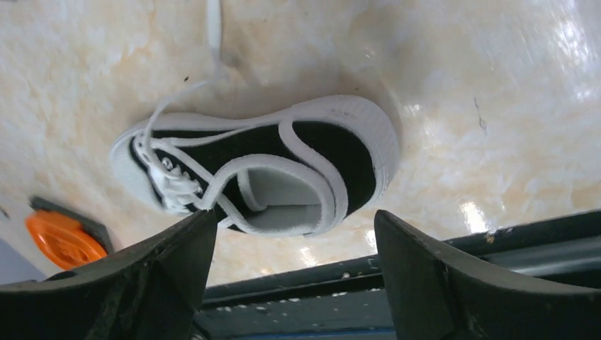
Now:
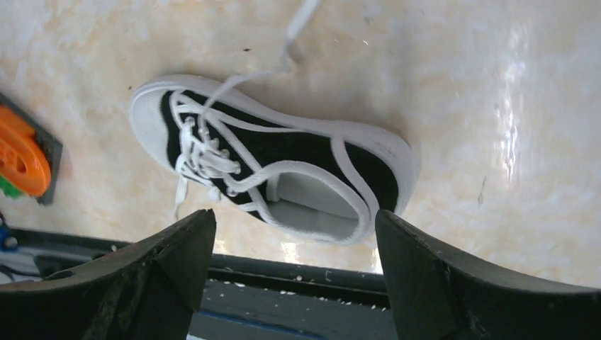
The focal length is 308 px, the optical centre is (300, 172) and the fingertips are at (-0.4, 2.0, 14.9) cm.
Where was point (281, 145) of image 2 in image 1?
[229, 147]
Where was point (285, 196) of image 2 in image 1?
[271, 201]
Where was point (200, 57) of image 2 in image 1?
[157, 103]
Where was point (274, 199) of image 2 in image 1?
[258, 208]
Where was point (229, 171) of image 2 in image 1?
[191, 191]
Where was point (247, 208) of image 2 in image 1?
[226, 224]
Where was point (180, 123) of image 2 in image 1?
[147, 163]
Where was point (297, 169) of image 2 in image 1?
[247, 165]
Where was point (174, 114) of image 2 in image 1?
[140, 156]
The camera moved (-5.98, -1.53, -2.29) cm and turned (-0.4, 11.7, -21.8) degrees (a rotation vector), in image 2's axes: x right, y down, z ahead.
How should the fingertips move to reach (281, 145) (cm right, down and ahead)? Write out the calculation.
Same point in image 1: (229, 147)
Lens distortion: small
With the camera's turn undone = (229, 147) rotated by (0.4, -11.7, 21.8) degrees = (176, 104)
Parallax in x = 176 - 281 = -105 px
Pixels from centre = 176 - 300 = -124 px
Depth = (focal length · move right - pixels from centre · move ahead) / parallax = (308 · (-5.98) - (-124) · (-2.29)) / (-105) = (-1841.84 - 283.96) / (-105) = -2125.8 / (-105) = 20.2 cm
Right of the camera = (x - centre x) · depth / focal length = (281 - 300) · 20.2 / 308 = -1.2 cm
Down from the camera = (y - centre y) · depth / focal length = (145 - 172) · 20.2 / 308 = -1.8 cm
From the fingertips = (right, down, depth) - fingertips = (-1.2, -1.8, 20.2) - (-0.4, 2.0, 14.9) = (-0.8, -3.8, 5.3) cm
Between the fingers? no
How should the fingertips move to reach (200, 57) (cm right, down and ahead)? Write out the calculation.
Same point in image 1: (157, 103)
Lens distortion: small
With the camera's turn undone = (157, 103) rotated by (0.4, -11.7, 21.8) degrees = (116, 26)
Parallax in x = 116 - 200 = -84 px
Pixels from centre = 116 - 300 = -184 px
Depth = (focal length · move right - pixels from centre · move ahead) / parallax = (308 · (-5.98) - (-184) · (-2.29)) / (-84) = (-1841.84 - 421.36) / (-84) = -2263.2 / (-84) = 26.9 cm
Right of the camera = (x - centre x) · depth / focal length = (200 - 300) · 26.9 / 308 = -8.7 cm
Down from the camera = (y - centre y) · depth / focal length = (57 - 172) · 26.9 / 308 = -10.0 cm
From the fingertips = (right, down, depth) - fingertips = (-8.7, -10.0, 26.9) - (-0.4, 2.0, 14.9) = (-8.3, -12.0, 12.0) cm
Between the fingers? no
